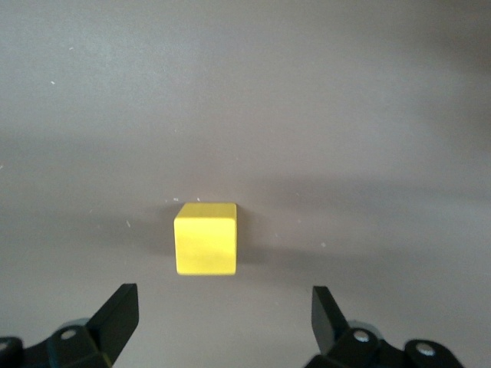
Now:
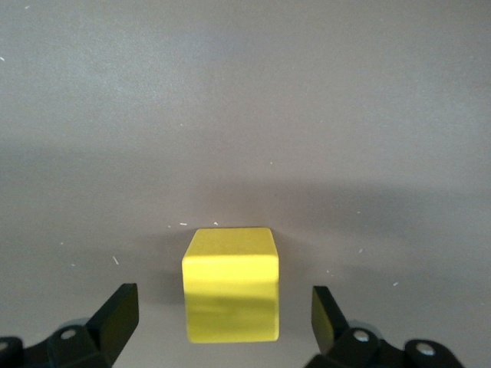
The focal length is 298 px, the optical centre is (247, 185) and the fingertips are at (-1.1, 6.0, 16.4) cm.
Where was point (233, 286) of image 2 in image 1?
[207, 237]
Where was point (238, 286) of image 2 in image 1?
[210, 238]
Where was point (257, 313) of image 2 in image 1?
[222, 255]
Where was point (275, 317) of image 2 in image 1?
[234, 257]
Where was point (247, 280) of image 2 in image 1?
[216, 234]
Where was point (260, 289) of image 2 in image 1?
[224, 240]
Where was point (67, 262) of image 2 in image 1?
[93, 224]
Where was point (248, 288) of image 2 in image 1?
[216, 239]
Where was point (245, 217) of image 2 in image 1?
[219, 195]
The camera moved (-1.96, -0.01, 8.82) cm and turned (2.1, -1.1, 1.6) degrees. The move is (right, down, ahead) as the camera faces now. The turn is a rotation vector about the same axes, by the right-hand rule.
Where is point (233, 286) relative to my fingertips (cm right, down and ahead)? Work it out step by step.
Same point in image 1: (207, 237)
Lens distortion: small
With the camera's turn undone = (207, 237) rotated by (-2.1, 1.1, -1.6) degrees = (214, 249)
Parallax in y = 249 - 286 = -37 px
Pixels from centre = 249 - 185 = 64 px
Depth = (focal length × move down - pixels from centre × move ahead) / parallax = (298 × (-0.01) - 64 × 8.82) / (-37) = (-2.98 - 564.48) / (-37) = -567.46 / (-37) = 15.3 cm
Right of the camera = (x - centre x) × depth / focal length = (233 - 247) × 15.3 / 298 = -0.7 cm
Down from the camera = (y - centre y) × depth / focal length = (286 - 185) × 15.3 / 298 = 5.2 cm
From the fingertips = (right, down, depth) - fingertips = (-0.7, 5.2, 15.3) - (-1.1, 6.0, 16.4) = (0.4, -0.8, -1.1) cm
Between the fingers? yes
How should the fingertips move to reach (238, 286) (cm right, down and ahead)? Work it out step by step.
Same point in image 1: (210, 238)
Lens distortion: small
With the camera's turn undone = (210, 238) rotated by (-2.1, 1.1, -1.6) degrees = (217, 250)
Parallax in y = 250 - 286 = -36 px
Pixels from centre = 250 - 185 = 65 px
Depth = (focal length × move down - pixels from centre × move ahead) / parallax = (298 × (-0.01) - 65 × 8.82) / (-36) = (-2.98 - 573.3) / (-36) = -576.28 / (-36) = 16.0 cm
Right of the camera = (x - centre x) × depth / focal length = (238 - 247) × 16.0 / 298 = -0.5 cm
Down from the camera = (y - centre y) × depth / focal length = (286 - 185) × 16.0 / 298 = 5.4 cm
From the fingertips = (right, down, depth) - fingertips = (-0.5, 5.4, 16.0) - (-1.1, 6.0, 16.4) = (0.6, -0.6, -0.4) cm
Between the fingers? yes
